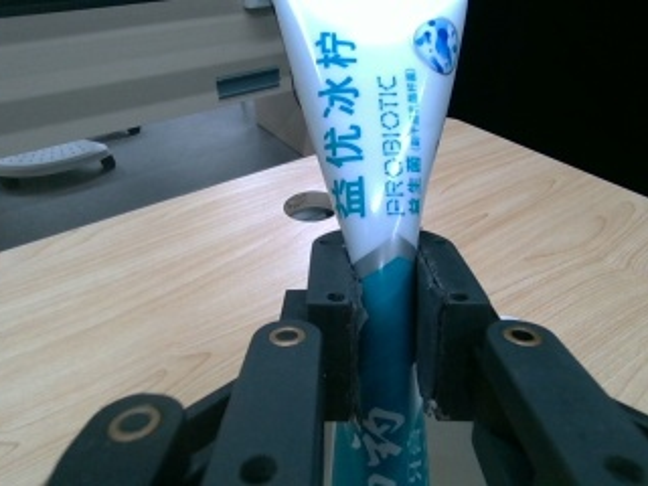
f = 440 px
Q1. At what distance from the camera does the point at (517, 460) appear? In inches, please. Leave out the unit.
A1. 2.5

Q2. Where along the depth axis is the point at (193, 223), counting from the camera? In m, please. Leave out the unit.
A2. 0.369

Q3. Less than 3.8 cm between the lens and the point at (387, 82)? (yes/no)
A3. No

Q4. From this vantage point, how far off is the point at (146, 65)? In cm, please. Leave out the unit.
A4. 121.2

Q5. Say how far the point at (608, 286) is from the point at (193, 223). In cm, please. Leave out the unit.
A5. 31.4

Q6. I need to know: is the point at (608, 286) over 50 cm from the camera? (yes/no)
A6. No

